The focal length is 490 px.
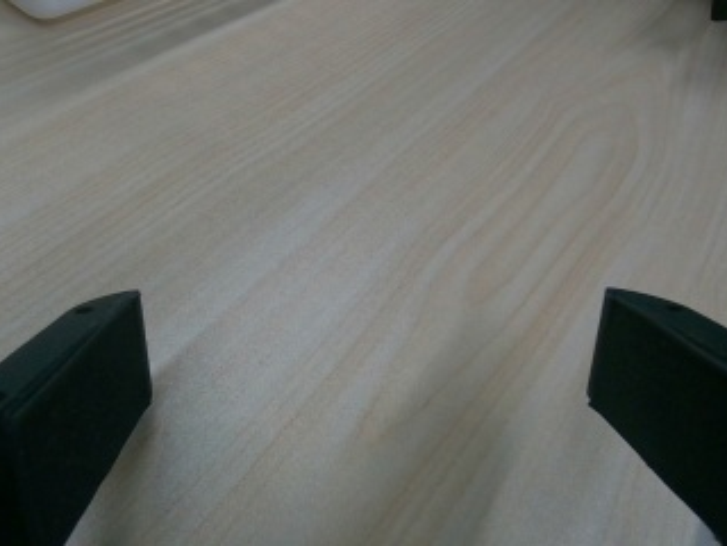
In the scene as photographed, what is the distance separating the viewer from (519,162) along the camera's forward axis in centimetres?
17.0

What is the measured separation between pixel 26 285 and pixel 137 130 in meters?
0.057

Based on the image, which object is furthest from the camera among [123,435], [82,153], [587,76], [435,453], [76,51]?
[587,76]

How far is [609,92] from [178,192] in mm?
178

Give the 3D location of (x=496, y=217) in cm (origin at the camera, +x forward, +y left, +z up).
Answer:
(15.3, -4.0, 1.7)

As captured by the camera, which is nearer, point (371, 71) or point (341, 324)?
point (341, 324)

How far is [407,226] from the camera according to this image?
0.471 ft

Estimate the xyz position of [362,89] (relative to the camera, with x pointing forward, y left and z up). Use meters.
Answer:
(0.176, 0.001, 0.065)

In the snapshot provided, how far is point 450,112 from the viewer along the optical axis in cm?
17.9

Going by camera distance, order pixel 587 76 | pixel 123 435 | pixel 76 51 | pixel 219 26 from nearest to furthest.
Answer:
pixel 123 435
pixel 76 51
pixel 219 26
pixel 587 76

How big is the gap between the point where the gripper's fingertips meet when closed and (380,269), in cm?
2.1

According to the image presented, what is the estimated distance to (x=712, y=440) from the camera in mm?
69

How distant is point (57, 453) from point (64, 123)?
113mm

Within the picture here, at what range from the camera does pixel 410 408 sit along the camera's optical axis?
0.112 metres

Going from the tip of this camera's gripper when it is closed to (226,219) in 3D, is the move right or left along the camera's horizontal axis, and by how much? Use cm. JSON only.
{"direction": "left", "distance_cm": 3.9}

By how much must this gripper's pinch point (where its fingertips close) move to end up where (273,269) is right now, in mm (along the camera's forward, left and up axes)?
(12, 25, 8)

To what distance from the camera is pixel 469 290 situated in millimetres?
135

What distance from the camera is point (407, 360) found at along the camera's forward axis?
11.9 centimetres

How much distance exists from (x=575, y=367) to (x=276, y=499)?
0.265 ft

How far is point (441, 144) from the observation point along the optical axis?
6.59 inches

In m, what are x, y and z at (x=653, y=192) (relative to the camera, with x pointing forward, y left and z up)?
(0.177, -0.100, 0.028)

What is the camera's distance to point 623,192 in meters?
0.173

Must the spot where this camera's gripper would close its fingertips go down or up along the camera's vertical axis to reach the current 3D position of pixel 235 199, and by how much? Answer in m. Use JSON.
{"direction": "up", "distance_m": 0.028}

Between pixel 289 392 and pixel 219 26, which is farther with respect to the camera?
pixel 219 26

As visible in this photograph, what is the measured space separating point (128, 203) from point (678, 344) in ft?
0.407

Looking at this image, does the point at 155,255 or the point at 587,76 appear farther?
the point at 587,76

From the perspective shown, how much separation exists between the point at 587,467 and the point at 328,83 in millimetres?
141
